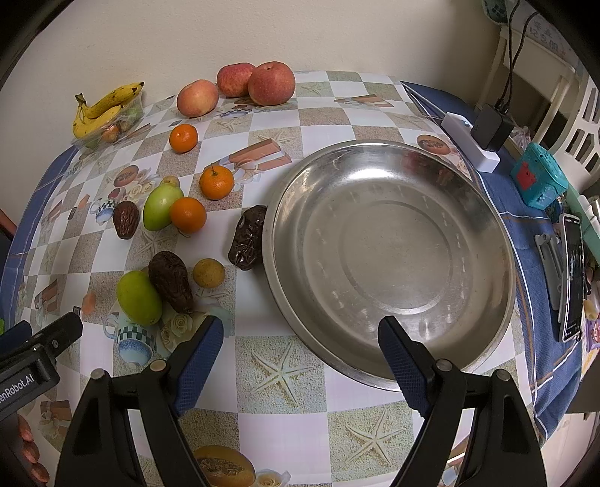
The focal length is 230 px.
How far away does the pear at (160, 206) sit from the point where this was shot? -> approx. 192 millimeters
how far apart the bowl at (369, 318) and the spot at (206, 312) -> approx. 133 millimeters
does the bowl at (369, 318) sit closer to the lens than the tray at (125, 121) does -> yes
